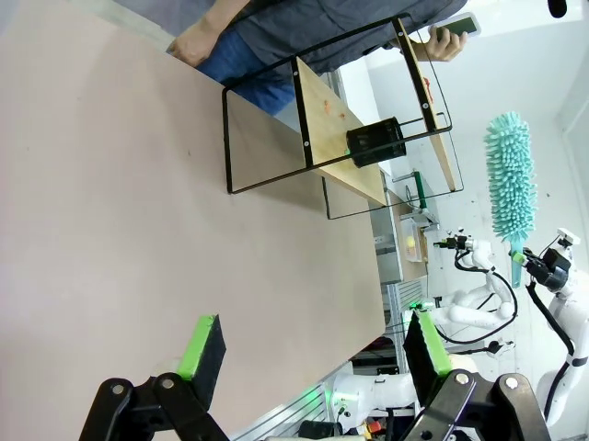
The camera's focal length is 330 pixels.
Question: Which has the larger distance to the camera, pixel 79,409 or pixel 175,391?
A. pixel 175,391
B. pixel 79,409
Answer: B

Question: Which sits closer to the camera, pixel 540,158 or pixel 401,198, in this frame?
A. pixel 401,198
B. pixel 540,158
Answer: A

Question: Compare the depth of pixel 127,139 and pixel 482,202. Which is farther?
A. pixel 482,202
B. pixel 127,139
Answer: A

Question: Along the viewing direction, how far away is pixel 81,351?
A. 28 centimetres
B. 16 centimetres
Answer: A

